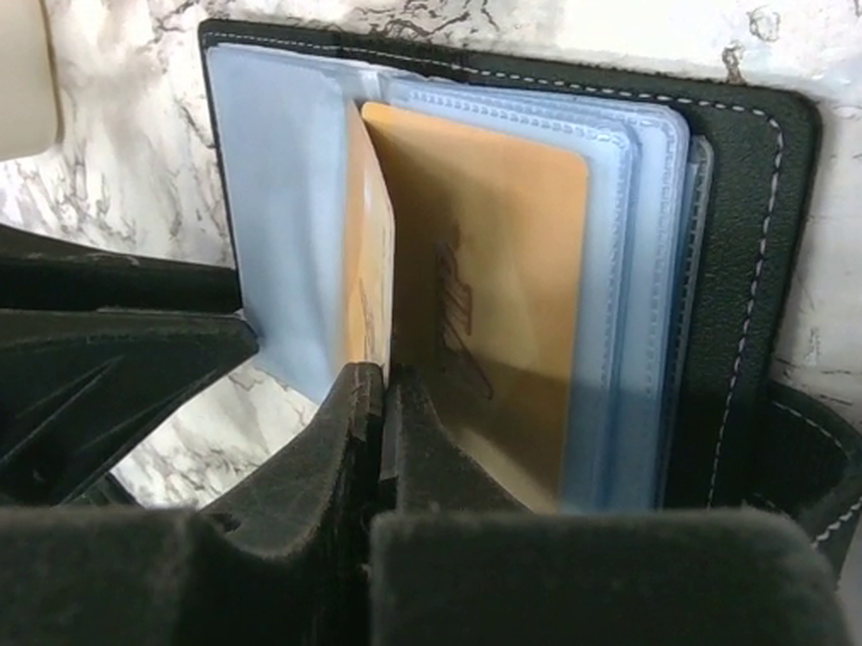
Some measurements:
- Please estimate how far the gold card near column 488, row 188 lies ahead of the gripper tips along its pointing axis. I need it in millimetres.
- 14 millimetres
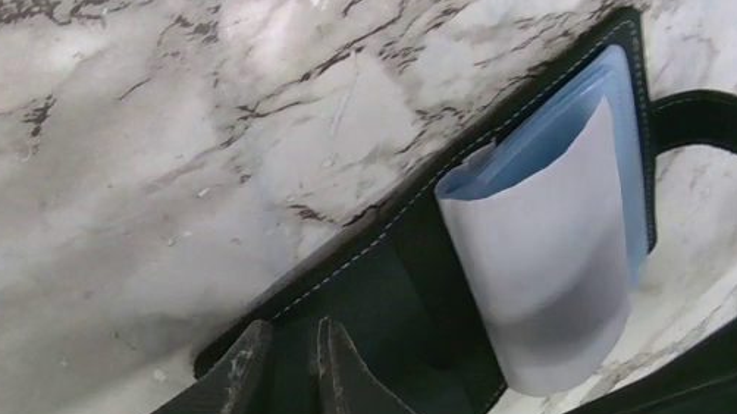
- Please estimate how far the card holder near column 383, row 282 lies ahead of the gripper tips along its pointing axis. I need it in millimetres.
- 23 millimetres
